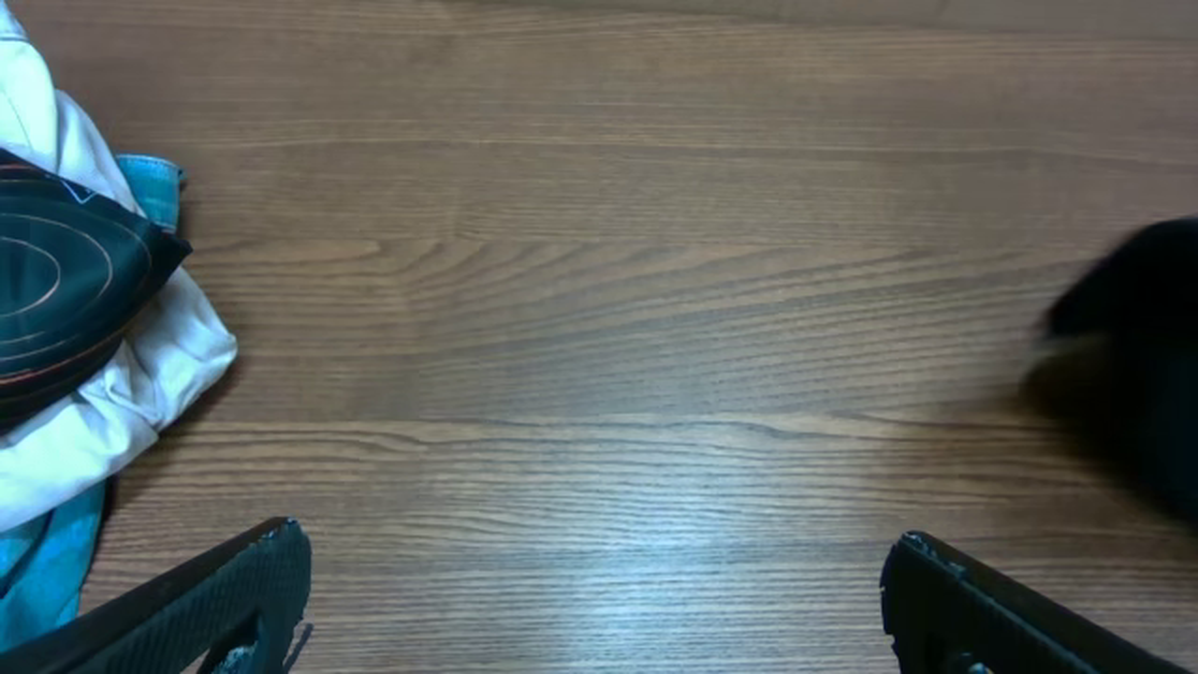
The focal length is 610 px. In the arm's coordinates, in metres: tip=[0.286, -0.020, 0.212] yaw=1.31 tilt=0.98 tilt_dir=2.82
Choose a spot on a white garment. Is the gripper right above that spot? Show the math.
White garment: pixel (85, 437)
Where the gripper would land: (555, 639)
Error right in the picture ≈ -0.204 m
Error up in the picture ≈ 0.071 m
Picture right, in the arm's axes = (cos(yaw), sin(yaw)) = (cos(1.31), sin(1.31)) = (0.258, 0.966)
Picture up, in the arm's axes = (-sin(yaw), cos(yaw)) = (-0.966, 0.258)
Move = error right × picture right + error up × picture up = -0.204 × (0.258, 0.966) + 0.071 × (-0.966, 0.258) = (-0.121, -0.179) m
Goal = tip + move = (0.286, -0.020) + (-0.121, -0.179) = (0.165, -0.199) m
Distance to move = √((-0.121)² + (-0.179)²) = 0.216 m
Lined up (within 0.02 m)? 0.216 ≥ 0.02, so no
